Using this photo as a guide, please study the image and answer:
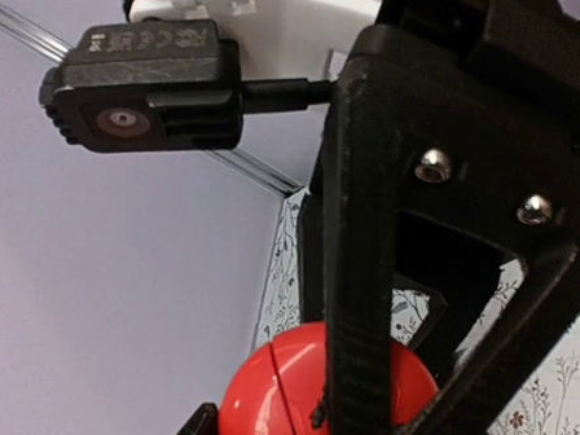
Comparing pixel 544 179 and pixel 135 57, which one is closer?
pixel 544 179

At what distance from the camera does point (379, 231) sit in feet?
0.232

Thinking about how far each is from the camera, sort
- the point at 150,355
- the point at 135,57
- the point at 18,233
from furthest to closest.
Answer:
the point at 150,355, the point at 18,233, the point at 135,57

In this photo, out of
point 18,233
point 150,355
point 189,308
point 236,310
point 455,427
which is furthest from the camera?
point 236,310

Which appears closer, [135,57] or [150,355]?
[135,57]

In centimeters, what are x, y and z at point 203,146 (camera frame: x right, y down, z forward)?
(-2.4, -2.0, 12.2)

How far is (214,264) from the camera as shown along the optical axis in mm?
777

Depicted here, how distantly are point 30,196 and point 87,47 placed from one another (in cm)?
62.6

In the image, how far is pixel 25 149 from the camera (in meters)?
0.630

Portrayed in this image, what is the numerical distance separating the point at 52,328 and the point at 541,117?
2.171 feet

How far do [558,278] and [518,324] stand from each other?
0.011 m

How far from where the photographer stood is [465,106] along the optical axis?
69 mm

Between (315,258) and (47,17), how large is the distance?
2.581 ft

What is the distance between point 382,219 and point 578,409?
1.100 ft

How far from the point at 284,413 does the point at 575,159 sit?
2.89 inches

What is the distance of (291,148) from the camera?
838mm

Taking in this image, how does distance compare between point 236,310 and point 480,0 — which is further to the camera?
point 236,310

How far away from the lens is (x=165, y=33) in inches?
3.98

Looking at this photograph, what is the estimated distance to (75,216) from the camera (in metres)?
0.652

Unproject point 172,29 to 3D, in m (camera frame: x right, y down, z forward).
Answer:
(-0.030, -0.047, 0.102)

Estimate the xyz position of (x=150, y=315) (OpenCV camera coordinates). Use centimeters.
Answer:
(-22.3, 15.6, 67.3)

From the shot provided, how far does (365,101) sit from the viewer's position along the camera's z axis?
0.231 feet

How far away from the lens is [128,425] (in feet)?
1.913
